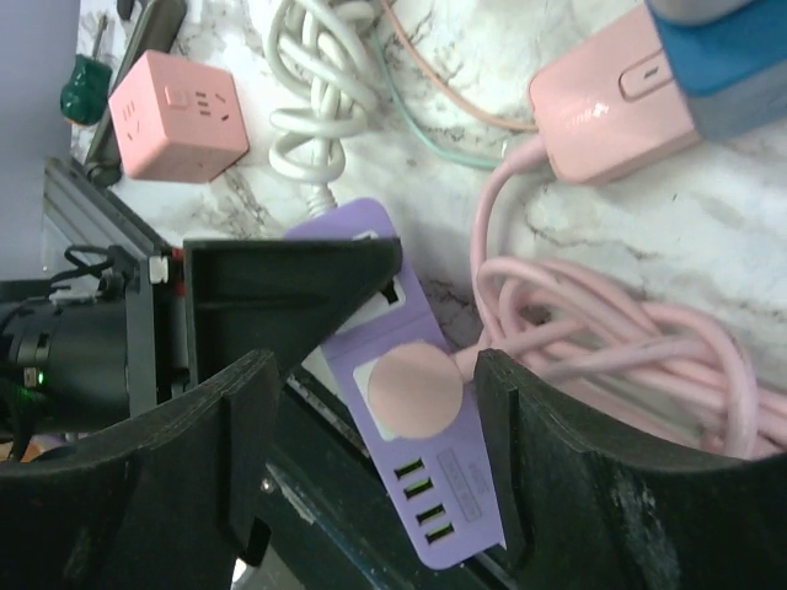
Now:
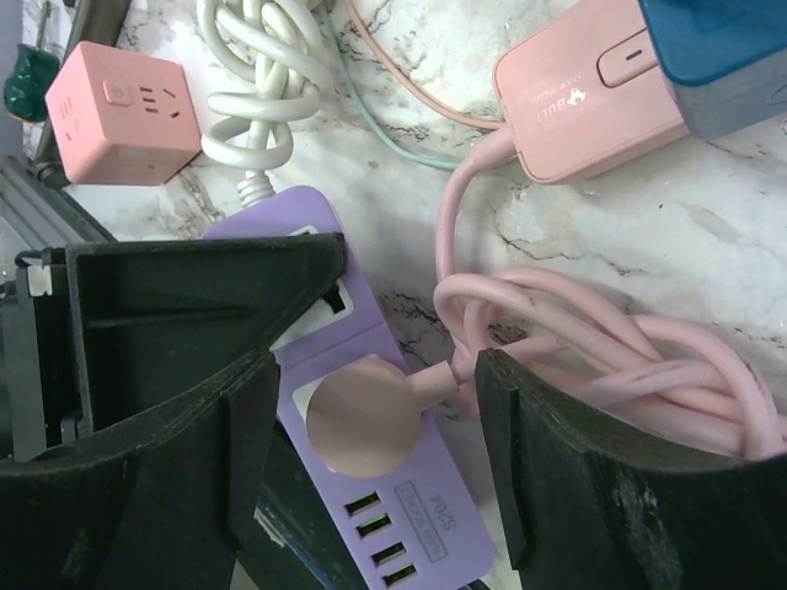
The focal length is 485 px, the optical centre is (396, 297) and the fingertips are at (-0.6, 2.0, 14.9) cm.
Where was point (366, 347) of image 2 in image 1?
[416, 332]
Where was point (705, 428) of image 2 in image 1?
[694, 393]
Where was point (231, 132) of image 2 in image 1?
[290, 145]
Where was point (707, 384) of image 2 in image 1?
[700, 357]
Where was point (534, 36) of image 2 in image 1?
[564, 56]
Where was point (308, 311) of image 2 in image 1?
[368, 302]
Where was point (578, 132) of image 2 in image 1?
[602, 139]
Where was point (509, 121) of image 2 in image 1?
[541, 129]
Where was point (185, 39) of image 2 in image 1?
[235, 50]
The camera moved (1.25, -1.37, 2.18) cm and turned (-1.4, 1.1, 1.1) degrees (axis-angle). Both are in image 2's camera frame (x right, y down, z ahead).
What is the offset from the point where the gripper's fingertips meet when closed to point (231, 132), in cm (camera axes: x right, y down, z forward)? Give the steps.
In image 1: (290, 145)
Lens distortion: small
Without the rotation = (290, 145) rotated by (1.4, -1.1, -1.1) degrees = (276, 133)
Parallax in x = 276 - 231 = 45 px
Pixels from centre = 276 - 396 = -120 px
Depth = (focal length × move right - pixels from centre × move ahead) / parallax = (485 × 1.25 - (-120) × 2.18) / 45 = (606.25 - (-261.6)) / 45 = 867.85 / 45 = 19.3 cm
Right of the camera = (x - centre x) × depth / focal length = (231 - 396) × 19.3 / 485 = -6.6 cm
Down from the camera = (y - centre y) × depth / focal length = (132 - 297) × 19.3 / 485 = -6.6 cm
Offset = (right, down, depth) - fingertips = (-6.6, -6.6, 19.3) - (-0.6, 2.0, 14.9) = (-6.0, -8.6, 4.4) cm
If I closed now, would that point be between the fingertips? no
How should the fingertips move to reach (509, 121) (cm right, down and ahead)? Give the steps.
In image 1: (541, 129)
Lens distortion: small
Without the rotation = (541, 129) rotated by (1.4, -1.1, -1.1) degrees = (529, 114)
Parallax in x = 529 - 509 = 20 px
Pixels from centre = 529 - 396 = 133 px
Depth = (focal length × move right - pixels from centre × move ahead) / parallax = (485 × 1.25 - 133 × 2.18) / 20 = (606.25 - 289.94) / 20 = 316.31 / 20 = 15.8 cm
Right of the camera = (x - centre x) × depth / focal length = (509 - 396) × 15.8 / 485 = 3.7 cm
Down from the camera = (y - centre y) × depth / focal length = (121 - 297) × 15.8 / 485 = -5.7 cm
Offset = (right, down, depth) - fingertips = (3.7, -5.7, 15.8) - (-0.6, 2.0, 14.9) = (4.3, -7.7, 0.9) cm
If I closed now, would that point be between the fingertips? no
